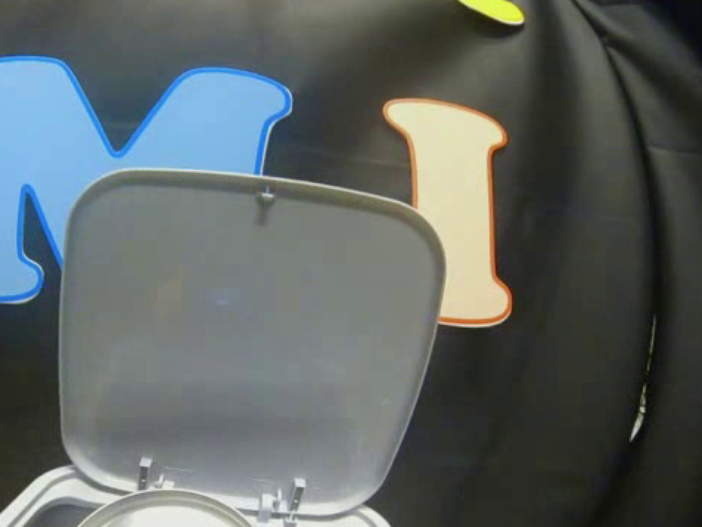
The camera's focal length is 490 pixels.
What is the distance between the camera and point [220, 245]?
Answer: Approximately 217 millimeters
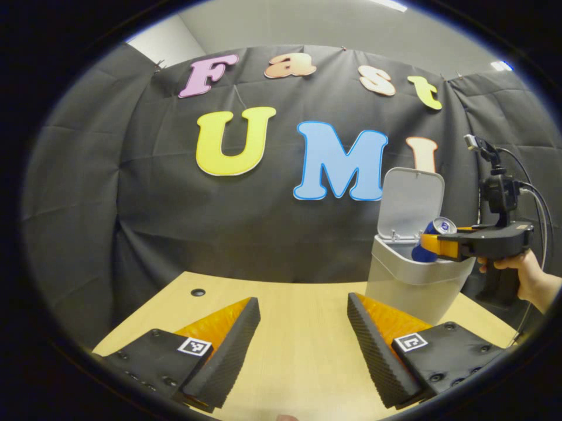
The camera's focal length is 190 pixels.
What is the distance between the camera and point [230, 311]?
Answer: Approximately 116 millimeters
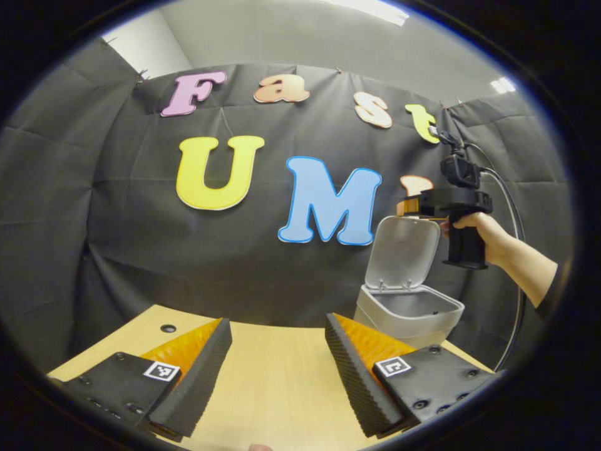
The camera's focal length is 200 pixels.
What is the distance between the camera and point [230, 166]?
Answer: Approximately 696 millimeters
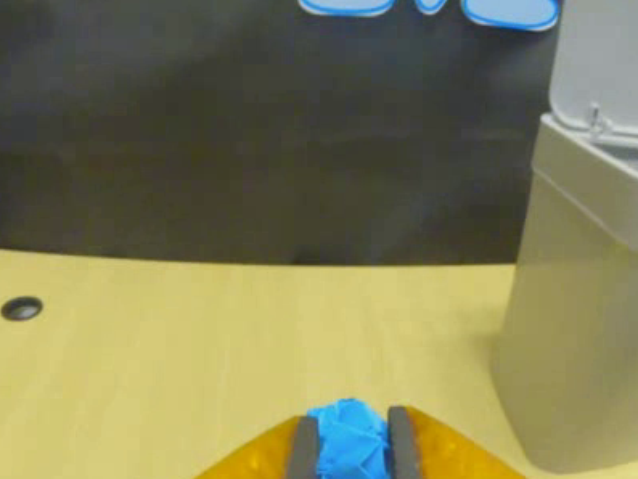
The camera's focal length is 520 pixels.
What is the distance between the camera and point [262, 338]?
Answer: Approximately 631 millimeters
